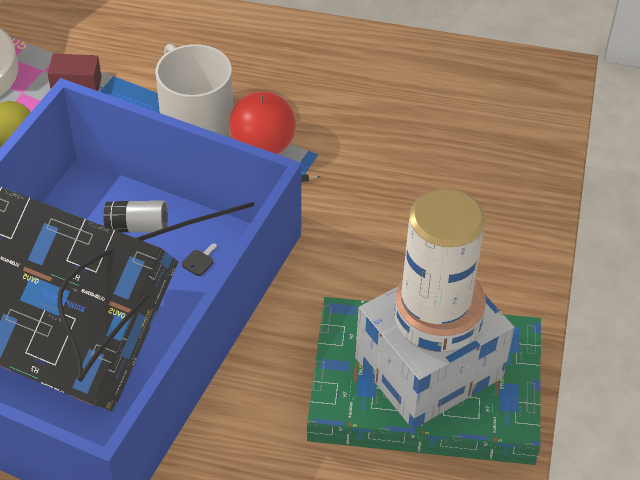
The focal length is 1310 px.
the can near <442, 255> z distance from camera (m): 1.13
range to the key near <199, 261> (m): 1.45
estimated depth of the battery near <135, 216> (m): 1.35
the surface at <487, 413> depth (m): 1.30
3D distance between the key near <199, 261> and the can near <442, 255> (m): 0.40
3D dist the battery near <135, 216> to the surface at <231, 447> (m): 0.26
